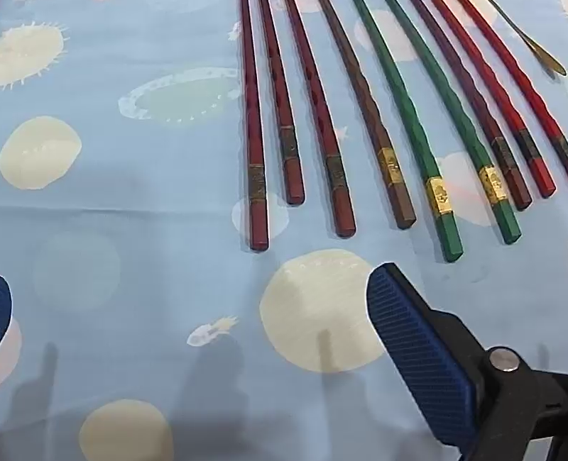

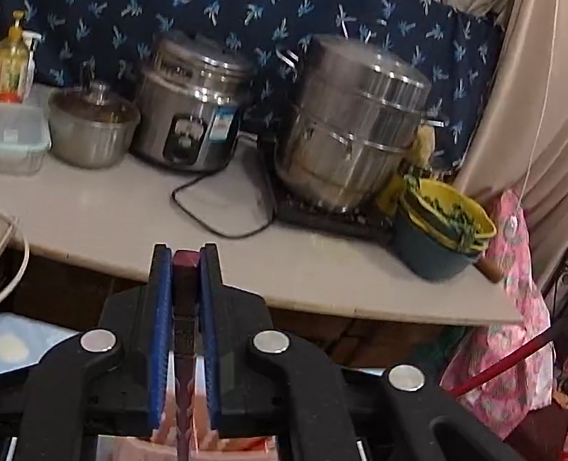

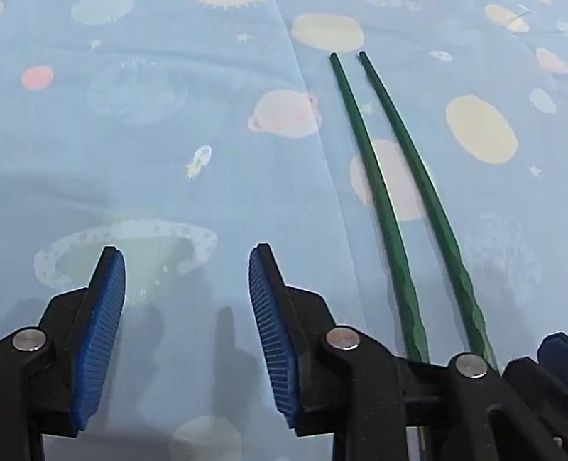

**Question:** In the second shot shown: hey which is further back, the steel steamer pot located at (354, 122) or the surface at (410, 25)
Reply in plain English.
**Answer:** That's the surface at (410, 25).

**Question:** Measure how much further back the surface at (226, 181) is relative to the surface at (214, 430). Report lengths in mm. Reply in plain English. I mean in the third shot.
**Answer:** Roughly 53 millimeters.

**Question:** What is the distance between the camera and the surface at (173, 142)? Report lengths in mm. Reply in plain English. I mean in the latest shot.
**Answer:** The depth is 202 millimeters.

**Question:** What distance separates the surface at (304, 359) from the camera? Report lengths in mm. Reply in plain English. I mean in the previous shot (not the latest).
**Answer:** Estimated at 77 millimeters.

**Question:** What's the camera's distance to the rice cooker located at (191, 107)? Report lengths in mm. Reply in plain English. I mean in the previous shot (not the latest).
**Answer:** 803 millimeters or so.

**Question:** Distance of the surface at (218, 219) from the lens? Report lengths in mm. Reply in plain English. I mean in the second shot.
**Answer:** Somewhere near 812 millimeters.

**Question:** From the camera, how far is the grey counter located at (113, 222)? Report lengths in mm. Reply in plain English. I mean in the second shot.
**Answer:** 681 millimeters or so.

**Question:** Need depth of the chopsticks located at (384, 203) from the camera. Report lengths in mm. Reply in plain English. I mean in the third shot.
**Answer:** Looks like 200 millimeters.

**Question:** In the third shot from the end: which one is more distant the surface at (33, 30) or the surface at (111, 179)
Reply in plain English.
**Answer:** The surface at (33, 30) is further away.

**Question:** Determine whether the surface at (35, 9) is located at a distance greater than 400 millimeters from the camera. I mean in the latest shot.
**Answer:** No

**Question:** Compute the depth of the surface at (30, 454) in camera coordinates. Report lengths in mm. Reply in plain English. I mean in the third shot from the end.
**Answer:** The camera is 134 millimeters from the surface at (30, 454).

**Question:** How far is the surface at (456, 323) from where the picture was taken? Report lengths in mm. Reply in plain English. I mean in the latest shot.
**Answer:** I'd say 178 millimeters.

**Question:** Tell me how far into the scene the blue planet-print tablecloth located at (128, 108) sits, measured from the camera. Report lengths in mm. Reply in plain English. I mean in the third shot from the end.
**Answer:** That's 213 millimeters.

